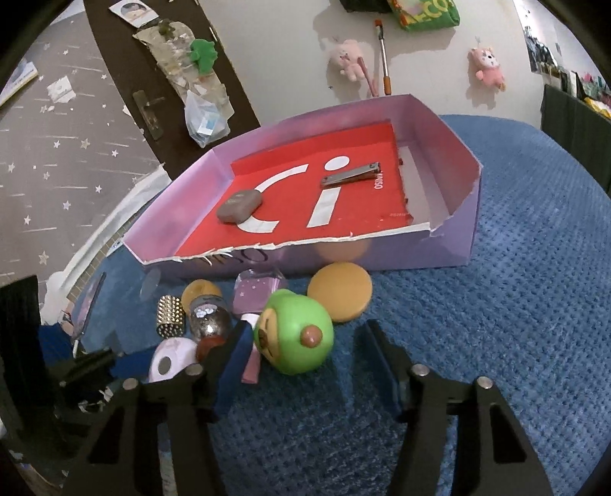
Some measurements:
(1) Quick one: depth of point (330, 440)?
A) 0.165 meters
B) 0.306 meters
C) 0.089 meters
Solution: C
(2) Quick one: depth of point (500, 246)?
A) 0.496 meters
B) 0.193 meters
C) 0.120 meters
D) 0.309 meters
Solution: C
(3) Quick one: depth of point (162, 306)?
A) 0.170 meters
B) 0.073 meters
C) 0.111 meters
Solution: A
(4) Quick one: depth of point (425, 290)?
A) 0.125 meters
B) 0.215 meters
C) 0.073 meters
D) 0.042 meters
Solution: A
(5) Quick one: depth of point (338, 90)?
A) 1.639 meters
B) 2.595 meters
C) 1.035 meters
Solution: C
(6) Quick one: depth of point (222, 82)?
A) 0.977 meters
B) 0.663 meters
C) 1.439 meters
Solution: A
